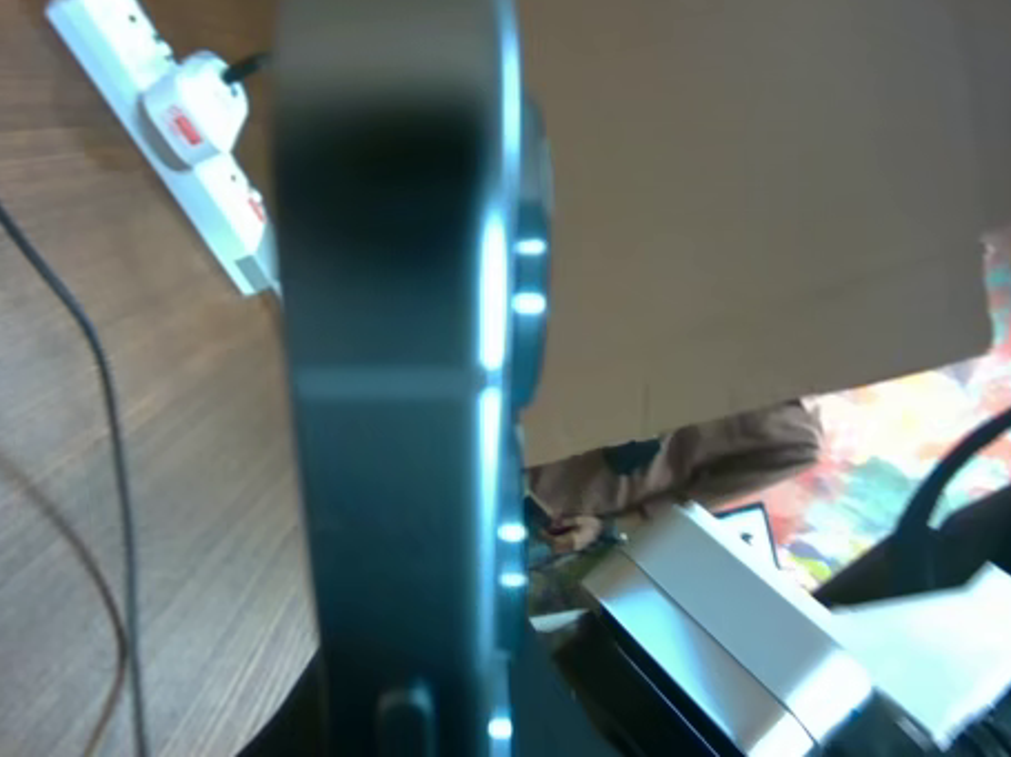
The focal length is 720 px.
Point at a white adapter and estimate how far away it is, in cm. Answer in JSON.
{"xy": [181, 109], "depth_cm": 39.3}
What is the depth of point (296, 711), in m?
0.06
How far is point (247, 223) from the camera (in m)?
0.47
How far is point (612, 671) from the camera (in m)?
0.17
